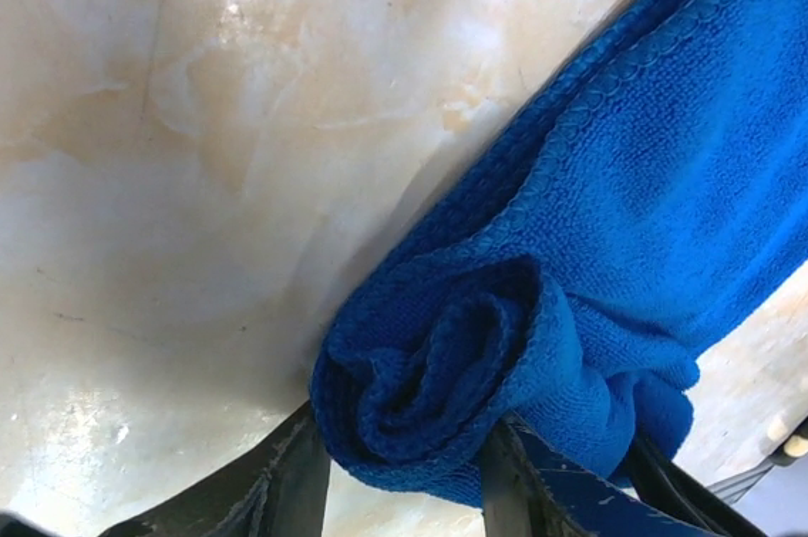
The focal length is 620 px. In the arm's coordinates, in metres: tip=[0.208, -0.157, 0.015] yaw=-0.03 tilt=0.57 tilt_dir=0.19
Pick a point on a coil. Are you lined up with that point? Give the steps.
Coil: at (455, 367)
Going straight down, the gripper lands at: (399, 411)
Error right in the image ~ 0.011 m
Error up in the image ~ 0.016 m
Image right, in the arm's axes = (cos(yaw), sin(yaw)) = (cos(-0.03), sin(-0.03)) = (1.000, -0.030)
Image up, in the arm's axes = (-sin(yaw), cos(yaw)) = (0.030, 1.000)
Move = error right * image right + error up * image up = 0.011 * (1.000, -0.030) + 0.016 * (0.030, 1.000) = (0.011, 0.016) m
Goal = tip + move = (0.208, -0.157) + (0.011, 0.016) = (0.219, -0.141) m
Distance to move = sqrt(0.011**2 + 0.016**2) = 0.019 m
Lined up (within 0.02 m)? 0.019 < 0.02, so yes
